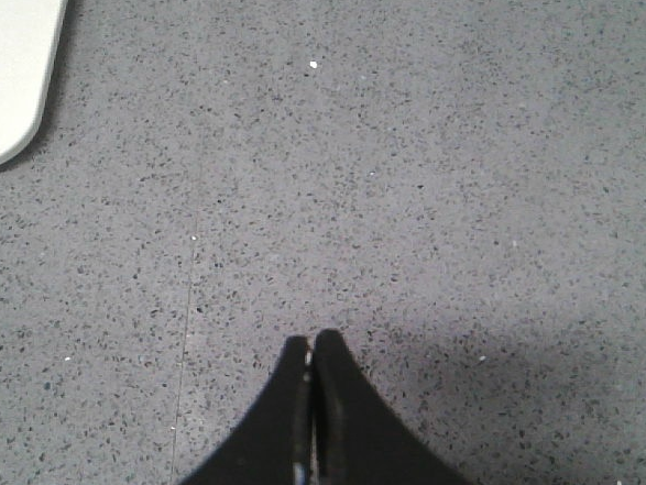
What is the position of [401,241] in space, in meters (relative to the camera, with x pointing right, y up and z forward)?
(0.040, 0.001, 0.277)

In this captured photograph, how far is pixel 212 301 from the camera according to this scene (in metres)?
0.265

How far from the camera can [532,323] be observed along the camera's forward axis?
0.258m

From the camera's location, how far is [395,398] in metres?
0.245

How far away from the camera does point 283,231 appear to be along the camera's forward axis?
0.280m

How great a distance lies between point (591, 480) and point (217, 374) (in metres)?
0.165

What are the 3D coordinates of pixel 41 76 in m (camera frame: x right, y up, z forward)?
(-0.168, 0.099, 0.319)

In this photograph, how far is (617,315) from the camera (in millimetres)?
260

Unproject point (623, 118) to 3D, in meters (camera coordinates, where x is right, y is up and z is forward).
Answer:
(0.167, 0.069, 0.306)

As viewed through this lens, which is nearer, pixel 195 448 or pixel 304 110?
pixel 195 448

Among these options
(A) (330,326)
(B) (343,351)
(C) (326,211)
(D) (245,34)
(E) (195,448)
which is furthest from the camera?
(D) (245,34)

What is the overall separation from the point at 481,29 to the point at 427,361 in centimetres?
21.0

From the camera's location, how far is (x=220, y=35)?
338 mm

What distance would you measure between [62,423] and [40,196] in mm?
122

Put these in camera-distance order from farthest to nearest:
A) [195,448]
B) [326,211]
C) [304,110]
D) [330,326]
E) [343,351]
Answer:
[304,110] > [326,211] > [330,326] > [195,448] > [343,351]

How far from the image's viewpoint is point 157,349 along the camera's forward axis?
10.09 inches

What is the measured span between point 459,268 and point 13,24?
31.5 cm

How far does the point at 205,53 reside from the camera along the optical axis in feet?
1.090

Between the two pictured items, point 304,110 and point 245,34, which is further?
point 245,34

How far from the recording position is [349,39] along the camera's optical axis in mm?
335

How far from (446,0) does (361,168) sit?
0.138 meters

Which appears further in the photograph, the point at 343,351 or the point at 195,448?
the point at 195,448

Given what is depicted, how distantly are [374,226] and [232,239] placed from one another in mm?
74
